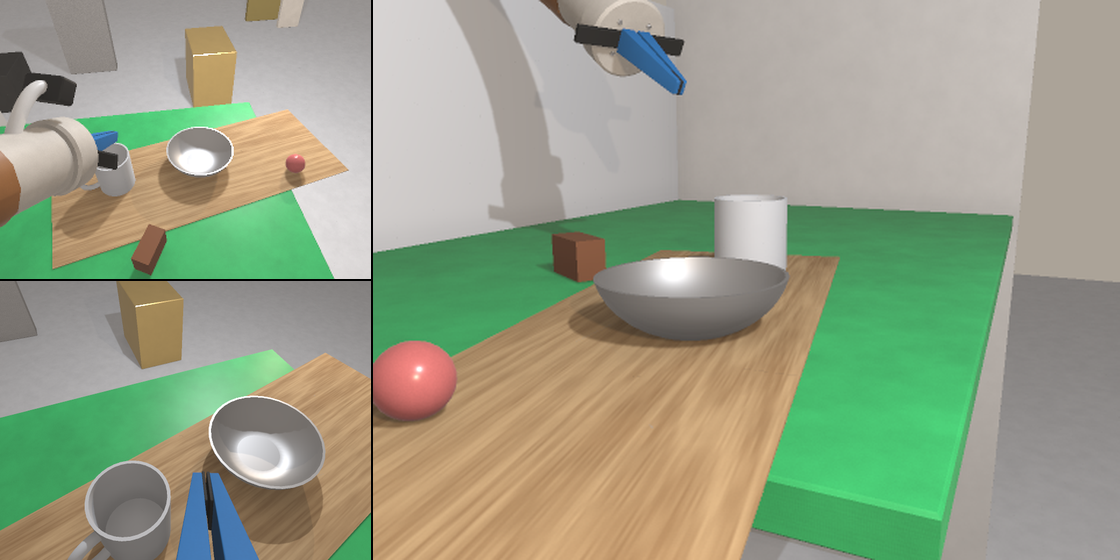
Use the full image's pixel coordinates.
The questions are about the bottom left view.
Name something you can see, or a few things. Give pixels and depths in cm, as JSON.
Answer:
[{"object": "bowl", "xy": [266, 442], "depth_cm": 37.0}, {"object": "mug", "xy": [127, 513], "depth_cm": 29.8}]

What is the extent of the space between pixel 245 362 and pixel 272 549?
32.8 cm

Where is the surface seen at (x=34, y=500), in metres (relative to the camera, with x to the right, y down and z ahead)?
(-0.175, 0.093, 0.309)

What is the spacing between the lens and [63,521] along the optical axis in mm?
292

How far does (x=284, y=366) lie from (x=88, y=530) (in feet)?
1.378

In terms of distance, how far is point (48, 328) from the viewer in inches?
79.92

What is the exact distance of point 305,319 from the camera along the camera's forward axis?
229.0 cm

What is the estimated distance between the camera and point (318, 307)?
2.444m

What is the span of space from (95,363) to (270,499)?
5.544 ft

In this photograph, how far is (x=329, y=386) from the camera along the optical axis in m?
0.461

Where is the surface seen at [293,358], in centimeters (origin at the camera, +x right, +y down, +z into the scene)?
(78.0, -44.9, 190.9)

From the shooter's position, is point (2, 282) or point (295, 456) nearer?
point (295, 456)

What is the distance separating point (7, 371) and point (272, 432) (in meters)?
1.841

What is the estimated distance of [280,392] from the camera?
17.51 inches

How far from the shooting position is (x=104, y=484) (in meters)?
0.252

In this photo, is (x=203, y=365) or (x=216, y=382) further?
(x=203, y=365)

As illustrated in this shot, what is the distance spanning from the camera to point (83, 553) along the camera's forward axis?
21.0 cm

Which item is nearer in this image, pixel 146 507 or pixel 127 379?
pixel 146 507
